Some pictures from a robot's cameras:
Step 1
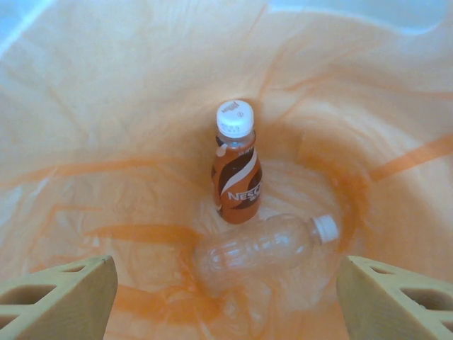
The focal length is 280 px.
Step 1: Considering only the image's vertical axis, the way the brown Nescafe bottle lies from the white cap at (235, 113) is down.
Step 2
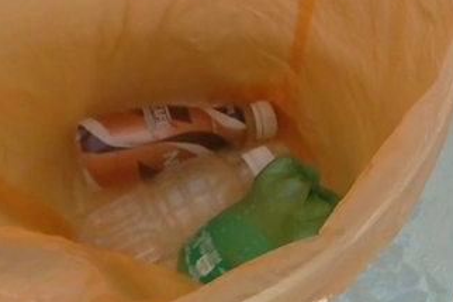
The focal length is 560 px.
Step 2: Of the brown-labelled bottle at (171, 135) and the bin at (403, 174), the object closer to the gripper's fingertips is the bin.
